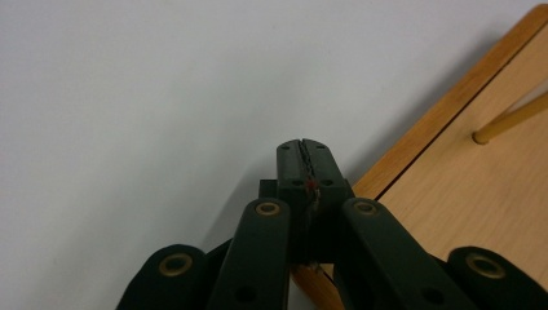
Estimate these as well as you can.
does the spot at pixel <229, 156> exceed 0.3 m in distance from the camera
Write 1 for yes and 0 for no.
0
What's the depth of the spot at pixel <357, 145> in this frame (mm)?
131 mm or so.
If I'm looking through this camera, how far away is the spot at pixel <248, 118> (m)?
Approximately 0.138 m.
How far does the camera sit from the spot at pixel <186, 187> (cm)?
It's roughly 12.6 cm from the lens.
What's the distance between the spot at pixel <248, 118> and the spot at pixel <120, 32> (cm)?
roughly 9.6 cm
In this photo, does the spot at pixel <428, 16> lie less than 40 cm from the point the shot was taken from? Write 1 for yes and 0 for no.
1
